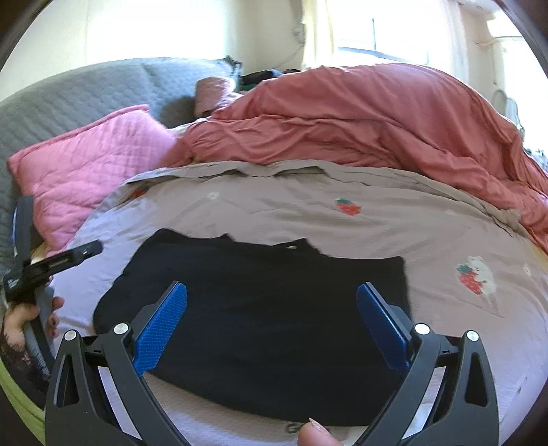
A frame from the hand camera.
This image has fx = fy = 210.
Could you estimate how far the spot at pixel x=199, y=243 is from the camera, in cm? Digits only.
33.2
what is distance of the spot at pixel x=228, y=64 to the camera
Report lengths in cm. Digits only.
142.8
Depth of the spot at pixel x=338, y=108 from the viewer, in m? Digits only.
0.504
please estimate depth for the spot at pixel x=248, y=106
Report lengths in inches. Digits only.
25.7
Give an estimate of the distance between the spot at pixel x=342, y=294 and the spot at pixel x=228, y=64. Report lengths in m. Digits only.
1.977
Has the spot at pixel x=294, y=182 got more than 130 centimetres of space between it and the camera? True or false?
false
